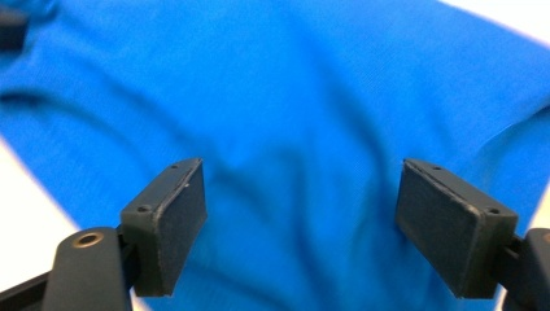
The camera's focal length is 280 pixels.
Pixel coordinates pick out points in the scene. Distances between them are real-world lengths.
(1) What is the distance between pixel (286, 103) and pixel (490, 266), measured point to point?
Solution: Pixel (490, 266) lies at a distance from pixel (286, 103) of about 99mm.
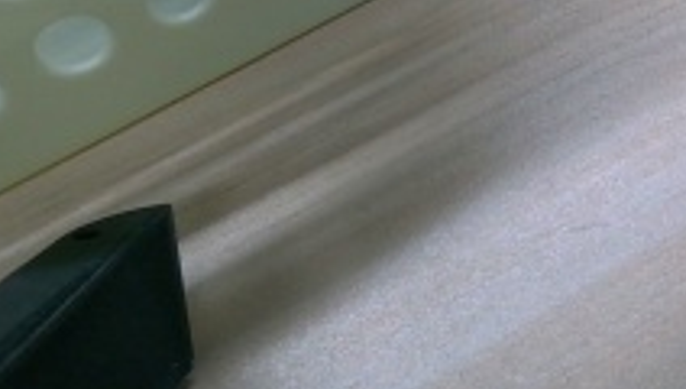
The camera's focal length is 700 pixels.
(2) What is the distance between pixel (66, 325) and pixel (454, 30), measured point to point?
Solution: Pixel (454, 30) lies at a distance from pixel (66, 325) of about 79mm.
